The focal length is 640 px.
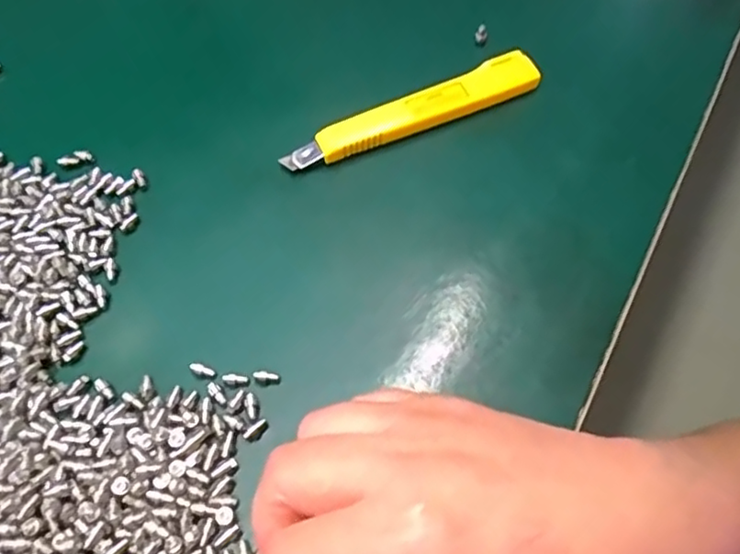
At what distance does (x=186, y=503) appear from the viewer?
9.08 inches

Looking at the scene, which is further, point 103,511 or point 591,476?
point 103,511

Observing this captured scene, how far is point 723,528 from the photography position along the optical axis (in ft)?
0.673

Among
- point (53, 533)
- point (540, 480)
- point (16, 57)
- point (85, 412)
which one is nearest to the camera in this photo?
point (540, 480)

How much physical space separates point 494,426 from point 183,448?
4.51 inches

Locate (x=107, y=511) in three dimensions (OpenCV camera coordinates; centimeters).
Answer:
(-9.1, 8.2, 22.4)

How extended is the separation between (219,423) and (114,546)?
0.054m

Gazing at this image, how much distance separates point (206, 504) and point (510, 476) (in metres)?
0.111

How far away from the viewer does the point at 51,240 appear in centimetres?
28.6

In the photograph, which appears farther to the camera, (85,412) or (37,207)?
(37,207)

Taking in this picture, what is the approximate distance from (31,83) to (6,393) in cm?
37.0

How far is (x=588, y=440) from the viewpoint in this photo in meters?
0.218

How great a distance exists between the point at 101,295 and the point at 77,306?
0.010 m

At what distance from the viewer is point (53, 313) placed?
0.270 metres

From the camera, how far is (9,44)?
0.511 meters

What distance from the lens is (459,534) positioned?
0.176 metres

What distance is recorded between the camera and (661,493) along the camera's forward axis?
8.08 inches

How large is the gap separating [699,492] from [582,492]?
4.7cm

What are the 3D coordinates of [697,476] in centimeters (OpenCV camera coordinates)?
(11.1, 6.7, 21.7)

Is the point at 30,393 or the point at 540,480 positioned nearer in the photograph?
the point at 540,480

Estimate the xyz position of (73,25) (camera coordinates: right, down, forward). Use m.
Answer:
(-0.243, -0.207, 0.528)

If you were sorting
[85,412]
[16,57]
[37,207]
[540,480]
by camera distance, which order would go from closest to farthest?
[540,480]
[85,412]
[37,207]
[16,57]

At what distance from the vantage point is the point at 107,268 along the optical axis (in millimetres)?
279
